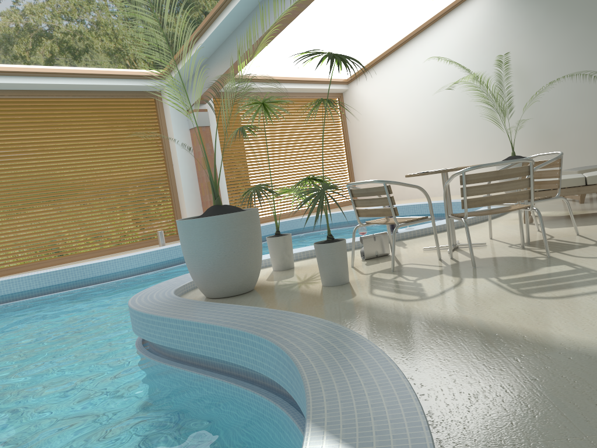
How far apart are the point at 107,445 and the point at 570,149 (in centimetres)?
996

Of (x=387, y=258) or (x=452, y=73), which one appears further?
(x=452, y=73)

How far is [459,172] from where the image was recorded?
149 inches

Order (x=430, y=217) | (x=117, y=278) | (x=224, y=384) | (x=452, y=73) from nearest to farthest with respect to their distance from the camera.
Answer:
(x=224, y=384)
(x=430, y=217)
(x=117, y=278)
(x=452, y=73)

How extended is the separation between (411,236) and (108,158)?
6.46 m

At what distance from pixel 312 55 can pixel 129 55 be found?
1755cm

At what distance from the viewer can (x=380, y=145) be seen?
43.3 feet

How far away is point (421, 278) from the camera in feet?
12.0

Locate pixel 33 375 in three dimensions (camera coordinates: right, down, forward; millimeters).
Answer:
(-1848, 1055, 3607)

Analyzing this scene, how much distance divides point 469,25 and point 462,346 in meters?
10.4

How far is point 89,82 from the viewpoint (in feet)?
30.0

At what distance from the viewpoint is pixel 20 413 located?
2.92m

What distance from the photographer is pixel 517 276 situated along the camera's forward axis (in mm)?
3295

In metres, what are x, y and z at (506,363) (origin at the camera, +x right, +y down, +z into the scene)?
(0.79, 0.53, 1.97)

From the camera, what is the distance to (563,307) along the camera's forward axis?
2.54 m

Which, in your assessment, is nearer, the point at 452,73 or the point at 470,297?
the point at 470,297

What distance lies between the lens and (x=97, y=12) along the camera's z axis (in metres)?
18.3

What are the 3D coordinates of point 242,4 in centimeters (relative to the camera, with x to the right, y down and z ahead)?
(-88, -348, 819)

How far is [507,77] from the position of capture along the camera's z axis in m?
9.97

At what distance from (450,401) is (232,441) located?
3.26 feet

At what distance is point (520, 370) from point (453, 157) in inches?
410

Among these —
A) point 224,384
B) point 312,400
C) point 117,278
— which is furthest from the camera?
point 117,278

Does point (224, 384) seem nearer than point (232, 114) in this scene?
Yes
